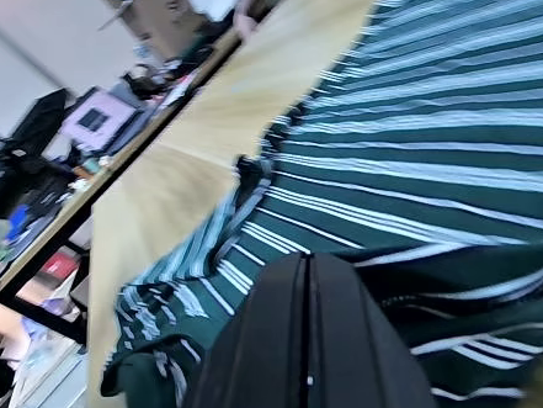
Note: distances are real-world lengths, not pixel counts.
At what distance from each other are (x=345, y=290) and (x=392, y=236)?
121mm

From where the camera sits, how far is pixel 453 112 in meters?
0.216

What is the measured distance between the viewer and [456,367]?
0.116m

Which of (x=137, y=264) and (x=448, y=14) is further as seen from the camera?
(x=137, y=264)

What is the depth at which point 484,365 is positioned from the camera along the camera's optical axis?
0.365 feet

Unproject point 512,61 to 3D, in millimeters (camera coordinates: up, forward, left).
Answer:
(82, 207, -138)

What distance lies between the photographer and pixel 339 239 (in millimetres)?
218

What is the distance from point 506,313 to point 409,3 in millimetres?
359

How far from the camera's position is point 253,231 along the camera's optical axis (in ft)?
0.985

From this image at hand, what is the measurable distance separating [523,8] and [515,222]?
16.9 cm

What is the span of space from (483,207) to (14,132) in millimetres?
405

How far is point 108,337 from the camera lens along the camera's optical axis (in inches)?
14.65

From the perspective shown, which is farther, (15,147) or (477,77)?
(15,147)

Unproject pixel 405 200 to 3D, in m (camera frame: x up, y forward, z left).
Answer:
(0.002, 0.199, -0.074)

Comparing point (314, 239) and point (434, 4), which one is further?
point (434, 4)

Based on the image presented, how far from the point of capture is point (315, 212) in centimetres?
25.5

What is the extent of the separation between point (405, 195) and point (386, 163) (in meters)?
0.038

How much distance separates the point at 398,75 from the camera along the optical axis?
0.972 ft

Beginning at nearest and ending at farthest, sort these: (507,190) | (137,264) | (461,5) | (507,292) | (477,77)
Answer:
(507,292) < (507,190) < (477,77) < (461,5) < (137,264)

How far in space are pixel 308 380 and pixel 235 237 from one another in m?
0.253

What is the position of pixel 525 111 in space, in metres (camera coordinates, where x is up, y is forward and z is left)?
(0.046, 0.177, -0.125)

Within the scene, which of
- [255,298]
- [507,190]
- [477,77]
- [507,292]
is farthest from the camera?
[477,77]

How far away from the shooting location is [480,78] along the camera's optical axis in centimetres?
21.8
